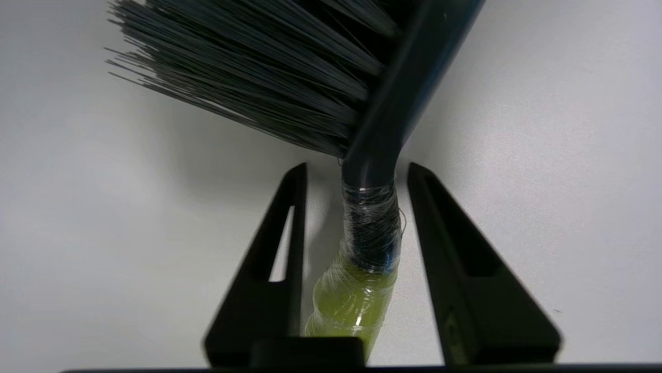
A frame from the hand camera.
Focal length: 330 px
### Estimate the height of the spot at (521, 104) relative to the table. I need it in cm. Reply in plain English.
Its height is 0.0cm.

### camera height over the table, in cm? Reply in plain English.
It's 12.0cm up.

